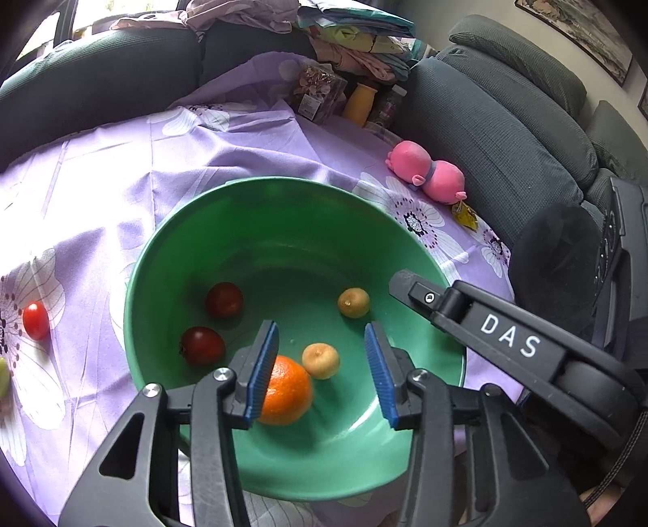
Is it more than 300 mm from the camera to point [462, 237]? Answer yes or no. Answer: yes
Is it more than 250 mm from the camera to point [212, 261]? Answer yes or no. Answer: no
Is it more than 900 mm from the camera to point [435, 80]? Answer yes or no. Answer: no
